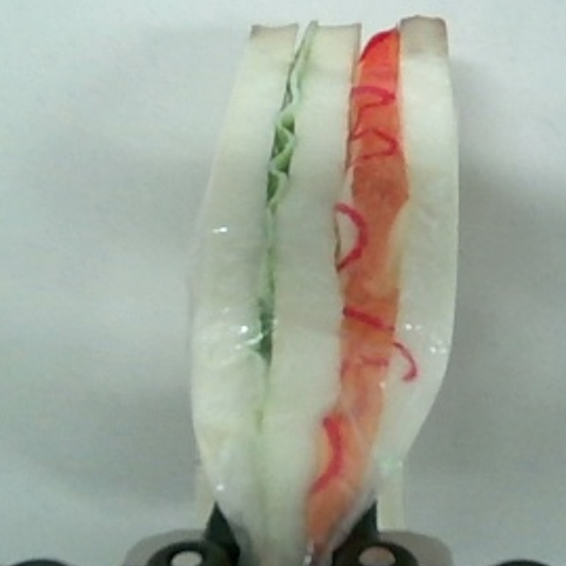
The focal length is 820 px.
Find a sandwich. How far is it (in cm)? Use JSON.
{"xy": [322, 310], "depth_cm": 15.0}
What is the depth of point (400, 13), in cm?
23.1
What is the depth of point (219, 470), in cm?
13.9
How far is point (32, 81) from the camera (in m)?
0.232
